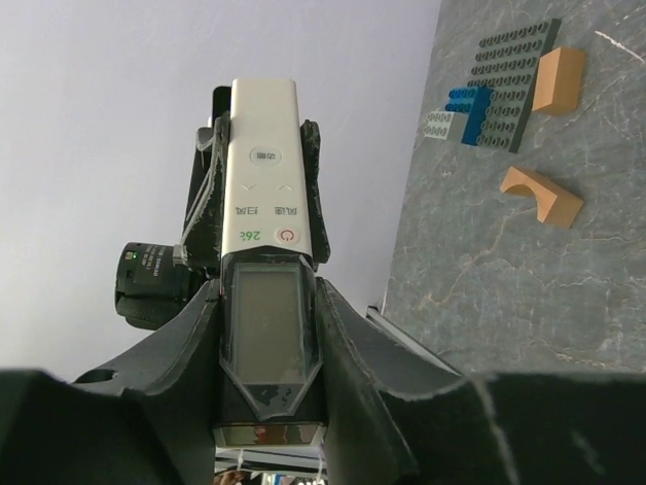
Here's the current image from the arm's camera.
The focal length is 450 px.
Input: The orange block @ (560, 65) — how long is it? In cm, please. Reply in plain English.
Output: About 5.5 cm.
